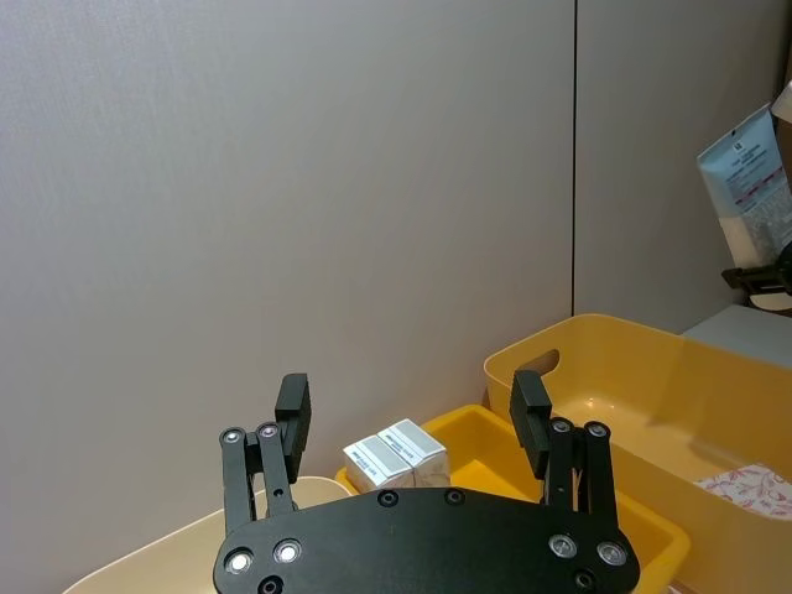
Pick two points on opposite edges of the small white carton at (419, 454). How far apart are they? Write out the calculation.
True span ≈ 3.3 cm
Edges: (408, 463), (437, 441)
Span in pixels = √((437 - 408)² + (463 - 441)²) = 36 px
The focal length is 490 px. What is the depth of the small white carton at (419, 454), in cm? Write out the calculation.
Distance from the camera = focal length × true span / span in pixels = 490 × 3.3 / 36 = 44.9 cm
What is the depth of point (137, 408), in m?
0.364
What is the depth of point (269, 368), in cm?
41.3
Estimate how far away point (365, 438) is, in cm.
45.0
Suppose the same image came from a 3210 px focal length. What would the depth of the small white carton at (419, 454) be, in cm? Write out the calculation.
Distance from the camera = focal length × true span / span in pixels = 3210 × 3.3 / 36 = 294.2 cm
